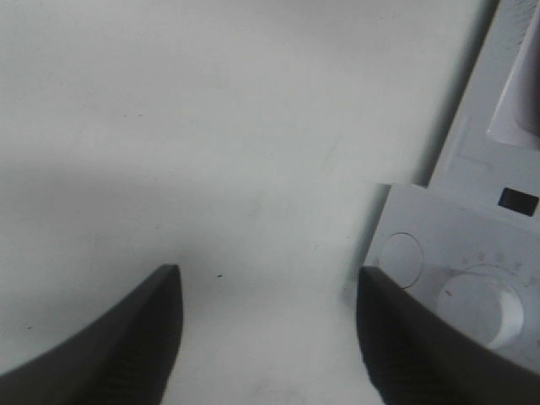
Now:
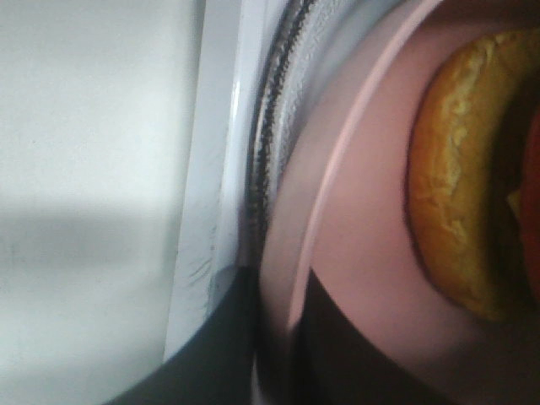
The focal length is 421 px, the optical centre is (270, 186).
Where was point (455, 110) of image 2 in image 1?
out of view
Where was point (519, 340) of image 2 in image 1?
out of view
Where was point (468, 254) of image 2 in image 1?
out of view
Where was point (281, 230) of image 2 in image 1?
out of view
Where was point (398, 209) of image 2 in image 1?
out of view
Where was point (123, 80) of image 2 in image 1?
out of view
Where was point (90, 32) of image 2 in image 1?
out of view
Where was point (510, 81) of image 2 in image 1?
out of view
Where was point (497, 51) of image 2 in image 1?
out of view
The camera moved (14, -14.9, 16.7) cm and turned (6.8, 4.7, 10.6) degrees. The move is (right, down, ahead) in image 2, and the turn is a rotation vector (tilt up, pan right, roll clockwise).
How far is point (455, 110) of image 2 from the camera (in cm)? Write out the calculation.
Same point in image 1: out of view, so can't triangulate
Depth ≈ 12.8 cm
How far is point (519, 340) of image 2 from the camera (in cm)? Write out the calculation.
Same point in image 1: out of view, so can't triangulate
Depth ≈ 16.7 cm
